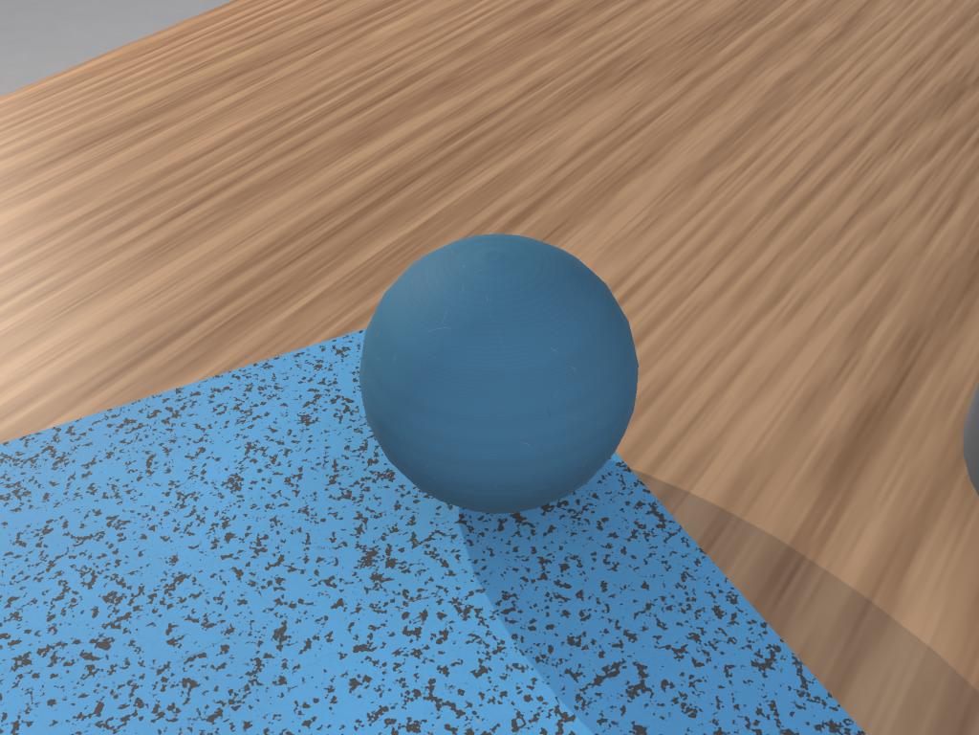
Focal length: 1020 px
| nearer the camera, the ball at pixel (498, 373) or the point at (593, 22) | ball at pixel (498, 373) |
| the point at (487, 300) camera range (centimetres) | 18 |
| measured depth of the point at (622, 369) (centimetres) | 19 |
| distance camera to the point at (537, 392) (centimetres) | 18 |
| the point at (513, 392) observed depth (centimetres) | 18 |
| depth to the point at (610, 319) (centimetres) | 19 |
